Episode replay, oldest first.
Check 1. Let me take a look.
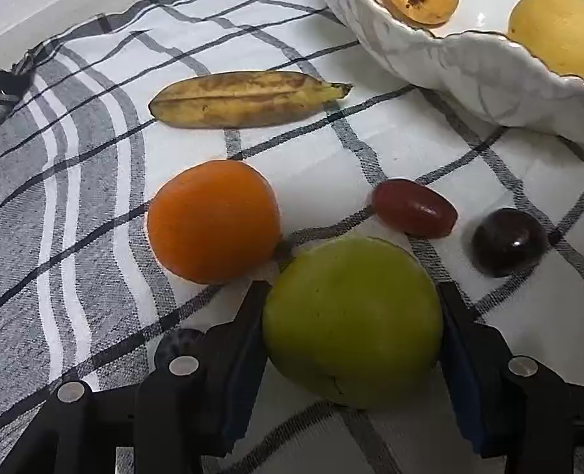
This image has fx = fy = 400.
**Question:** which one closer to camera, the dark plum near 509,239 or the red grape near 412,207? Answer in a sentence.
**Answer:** The dark plum is nearer.

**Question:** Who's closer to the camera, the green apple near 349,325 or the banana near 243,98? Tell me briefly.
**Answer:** The green apple, it seems.

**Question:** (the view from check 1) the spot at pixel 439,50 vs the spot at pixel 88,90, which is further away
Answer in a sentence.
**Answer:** The spot at pixel 88,90 is the farther one.

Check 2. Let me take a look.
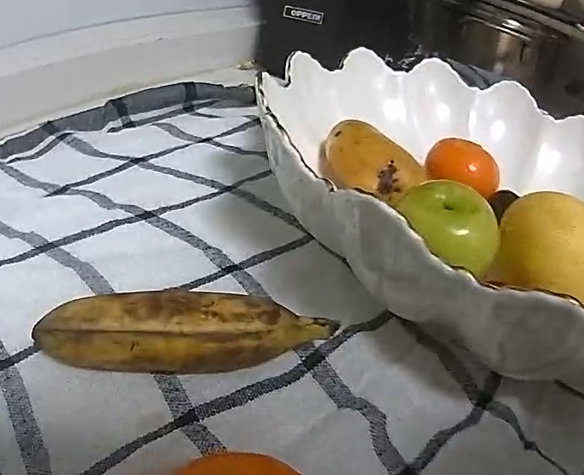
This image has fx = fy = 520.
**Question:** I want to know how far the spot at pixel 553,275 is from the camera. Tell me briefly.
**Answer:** Approximately 8.3 inches.

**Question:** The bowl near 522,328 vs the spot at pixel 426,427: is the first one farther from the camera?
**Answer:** no

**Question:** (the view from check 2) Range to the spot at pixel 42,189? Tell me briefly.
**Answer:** Roughly 10.7 inches.

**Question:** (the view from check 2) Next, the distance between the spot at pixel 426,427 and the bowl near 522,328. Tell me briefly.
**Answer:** About 2.1 inches.

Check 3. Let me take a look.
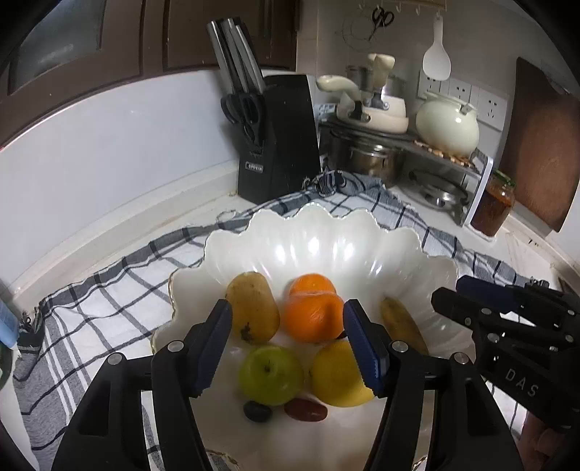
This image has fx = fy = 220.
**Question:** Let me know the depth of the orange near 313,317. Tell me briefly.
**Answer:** Close to 6.9 inches.

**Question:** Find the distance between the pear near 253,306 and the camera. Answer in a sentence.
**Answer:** I'd say 7.3 inches.

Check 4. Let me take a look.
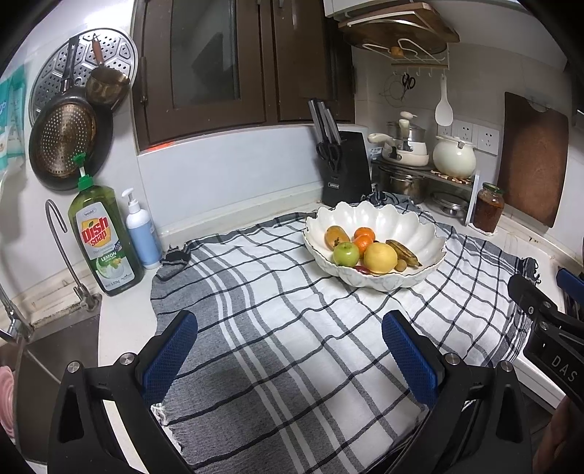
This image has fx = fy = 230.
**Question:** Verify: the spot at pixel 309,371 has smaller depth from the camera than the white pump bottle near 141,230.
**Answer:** yes

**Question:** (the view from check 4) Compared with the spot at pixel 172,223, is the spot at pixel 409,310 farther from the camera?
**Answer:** no

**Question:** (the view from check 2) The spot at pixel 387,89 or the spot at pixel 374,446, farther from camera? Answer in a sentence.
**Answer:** The spot at pixel 387,89 is the farther one.

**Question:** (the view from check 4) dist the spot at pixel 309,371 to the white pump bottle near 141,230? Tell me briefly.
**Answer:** approx 16.2 inches

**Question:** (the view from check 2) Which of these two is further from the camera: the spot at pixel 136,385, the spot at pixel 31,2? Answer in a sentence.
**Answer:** The spot at pixel 31,2 sits farther back.

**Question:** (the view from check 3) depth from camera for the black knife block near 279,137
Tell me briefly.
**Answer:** Somewhere near 12.5 inches.

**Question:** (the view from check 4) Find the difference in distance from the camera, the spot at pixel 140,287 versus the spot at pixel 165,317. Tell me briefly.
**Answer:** Just about 3.3 inches.

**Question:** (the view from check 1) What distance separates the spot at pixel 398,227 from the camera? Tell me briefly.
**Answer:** Roughly 5.8 inches.

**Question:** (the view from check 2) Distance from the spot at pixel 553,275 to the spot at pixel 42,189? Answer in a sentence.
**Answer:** The distance is about 10.5 inches.

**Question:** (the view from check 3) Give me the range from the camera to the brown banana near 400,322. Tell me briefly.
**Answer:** About 7.4 inches from the camera.

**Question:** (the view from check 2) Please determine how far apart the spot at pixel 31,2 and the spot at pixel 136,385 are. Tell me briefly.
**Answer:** 12.8 inches

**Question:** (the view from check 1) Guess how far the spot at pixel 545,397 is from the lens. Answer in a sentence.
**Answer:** The depth is 2.5 inches.

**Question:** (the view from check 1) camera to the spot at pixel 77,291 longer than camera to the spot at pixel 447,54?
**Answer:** yes

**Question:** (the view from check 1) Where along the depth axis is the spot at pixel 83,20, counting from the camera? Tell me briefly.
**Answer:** 12.7 inches.

